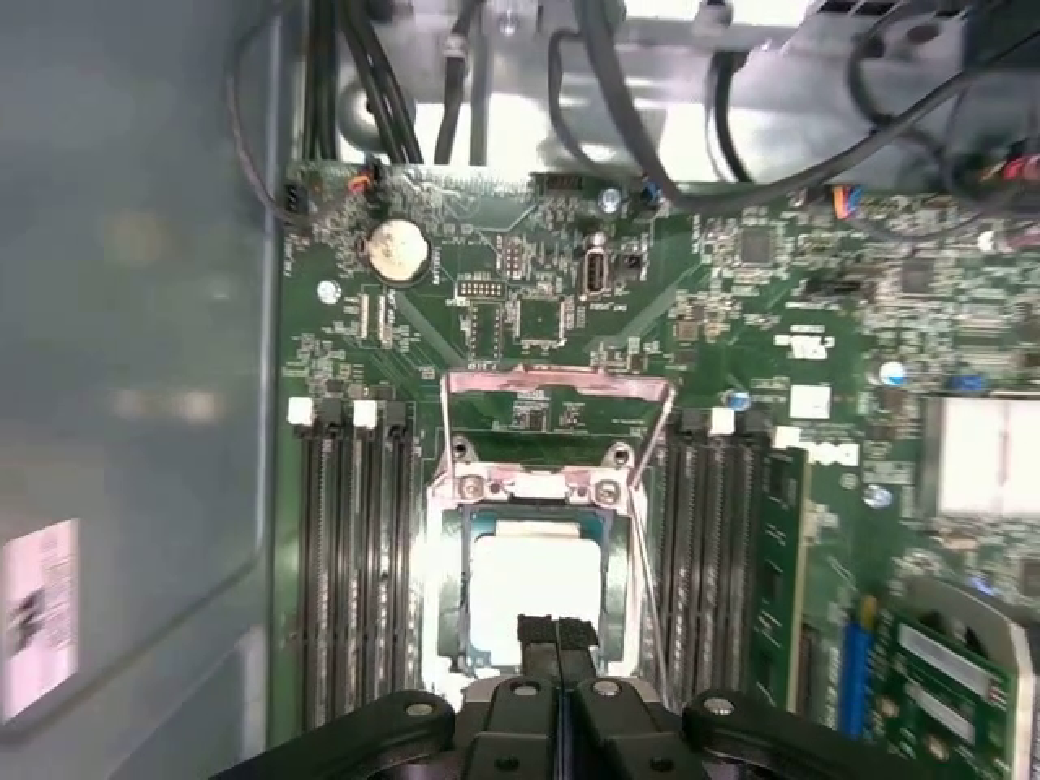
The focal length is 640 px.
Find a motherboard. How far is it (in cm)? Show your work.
Location: (680, 431)
Opposite edges: (278, 452), (1023, 465)
Size in pixels = √((1023 - 278)² + (465 - 452)²) = 745 px
Physical size ≈ 26.0 cm
Depth = focal length × physical size / size in pixels = 640 × 26.0 / 745 = 22.3 cm
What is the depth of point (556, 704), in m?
0.109
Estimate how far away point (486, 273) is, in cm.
22.3
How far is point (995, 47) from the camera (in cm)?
17.2
